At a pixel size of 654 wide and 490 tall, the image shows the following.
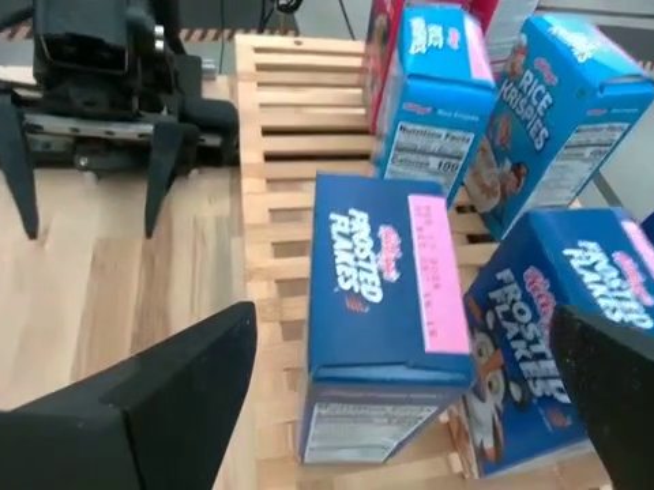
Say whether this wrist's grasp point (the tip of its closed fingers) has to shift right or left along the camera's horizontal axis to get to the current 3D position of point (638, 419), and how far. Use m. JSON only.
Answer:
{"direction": "right", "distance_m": 0.035}

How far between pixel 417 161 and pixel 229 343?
15.1 cm

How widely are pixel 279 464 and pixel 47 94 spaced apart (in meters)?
0.263

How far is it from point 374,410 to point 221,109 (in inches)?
10.46

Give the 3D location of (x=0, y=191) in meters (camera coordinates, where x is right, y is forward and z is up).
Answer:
(-0.339, 0.482, 0.056)

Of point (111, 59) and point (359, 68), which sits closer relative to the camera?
point (111, 59)

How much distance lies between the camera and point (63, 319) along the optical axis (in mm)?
409

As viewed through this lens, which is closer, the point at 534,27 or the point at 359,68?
the point at 534,27

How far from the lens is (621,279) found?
0.417ft

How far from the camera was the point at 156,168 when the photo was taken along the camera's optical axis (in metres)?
0.307

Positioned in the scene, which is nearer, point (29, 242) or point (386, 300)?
point (386, 300)

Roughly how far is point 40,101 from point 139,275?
198 mm

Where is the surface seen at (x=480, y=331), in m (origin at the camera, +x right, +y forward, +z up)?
(0.066, 0.182, -0.037)

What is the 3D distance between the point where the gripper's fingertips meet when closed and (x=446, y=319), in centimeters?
1.7

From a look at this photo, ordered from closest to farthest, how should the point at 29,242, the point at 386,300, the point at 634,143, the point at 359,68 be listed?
the point at 386,300, the point at 359,68, the point at 29,242, the point at 634,143

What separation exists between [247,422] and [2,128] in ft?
0.894

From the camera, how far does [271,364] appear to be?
0.234 meters

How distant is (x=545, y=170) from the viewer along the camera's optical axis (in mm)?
241

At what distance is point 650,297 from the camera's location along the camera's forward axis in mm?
124

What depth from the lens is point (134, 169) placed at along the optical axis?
513 millimetres

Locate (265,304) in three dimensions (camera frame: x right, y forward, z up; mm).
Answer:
(-35, 253, -34)

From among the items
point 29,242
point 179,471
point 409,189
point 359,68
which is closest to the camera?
point 179,471

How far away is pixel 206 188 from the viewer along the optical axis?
1.713ft

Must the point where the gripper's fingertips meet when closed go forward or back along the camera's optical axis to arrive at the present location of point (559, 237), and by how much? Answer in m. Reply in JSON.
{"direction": "forward", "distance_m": 0.029}

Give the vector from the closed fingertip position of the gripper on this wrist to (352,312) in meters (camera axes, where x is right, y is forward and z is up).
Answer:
(-0.013, 0.009, 0.001)

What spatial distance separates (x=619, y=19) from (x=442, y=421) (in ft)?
12.390

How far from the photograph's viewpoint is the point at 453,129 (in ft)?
0.645
